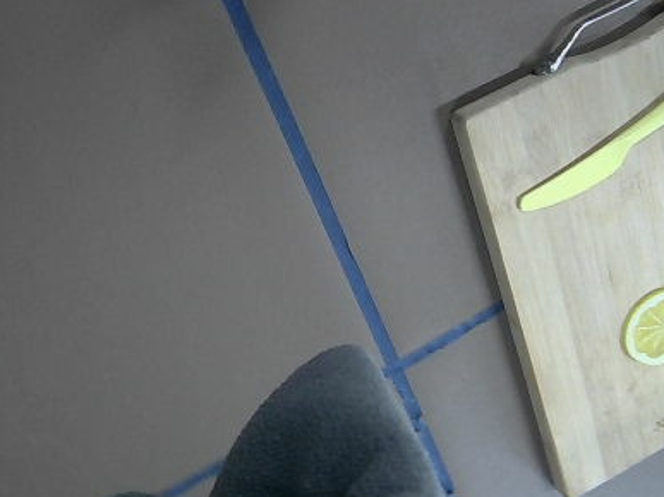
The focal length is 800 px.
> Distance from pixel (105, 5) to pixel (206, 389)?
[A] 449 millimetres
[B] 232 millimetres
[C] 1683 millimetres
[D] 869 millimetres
[B]
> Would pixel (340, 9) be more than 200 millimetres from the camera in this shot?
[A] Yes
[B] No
[A]
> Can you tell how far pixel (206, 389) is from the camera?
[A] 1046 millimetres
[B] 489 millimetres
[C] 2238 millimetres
[B]
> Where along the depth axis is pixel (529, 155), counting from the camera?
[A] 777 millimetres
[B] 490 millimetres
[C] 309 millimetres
[B]
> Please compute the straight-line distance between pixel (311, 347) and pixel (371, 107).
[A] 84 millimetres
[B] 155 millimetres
[B]
